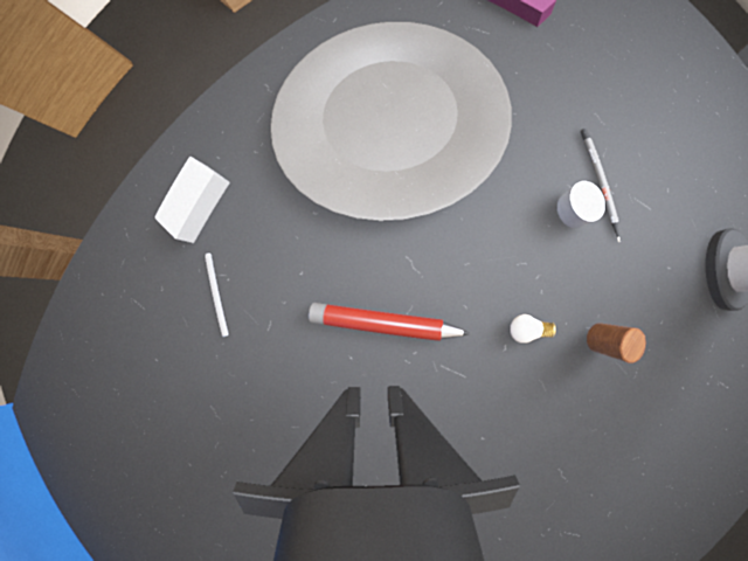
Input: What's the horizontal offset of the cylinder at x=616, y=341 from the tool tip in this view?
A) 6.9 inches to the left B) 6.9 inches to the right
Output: B) 6.9 inches to the right
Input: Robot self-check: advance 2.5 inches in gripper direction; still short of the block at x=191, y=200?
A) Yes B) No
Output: A) Yes
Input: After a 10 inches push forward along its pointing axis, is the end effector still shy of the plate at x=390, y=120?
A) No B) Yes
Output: A) No
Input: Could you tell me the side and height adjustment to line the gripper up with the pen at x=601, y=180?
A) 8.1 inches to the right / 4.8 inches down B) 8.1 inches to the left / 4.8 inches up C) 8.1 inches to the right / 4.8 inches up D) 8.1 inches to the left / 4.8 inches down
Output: C) 8.1 inches to the right / 4.8 inches up
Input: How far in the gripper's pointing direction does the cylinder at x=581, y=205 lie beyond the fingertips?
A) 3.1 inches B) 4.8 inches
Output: A) 3.1 inches
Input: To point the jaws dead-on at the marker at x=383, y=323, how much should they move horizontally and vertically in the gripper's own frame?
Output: 0.3 inches to the right / 0.0 inches up.
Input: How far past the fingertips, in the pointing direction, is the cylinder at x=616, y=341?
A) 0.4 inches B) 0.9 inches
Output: B) 0.9 inches
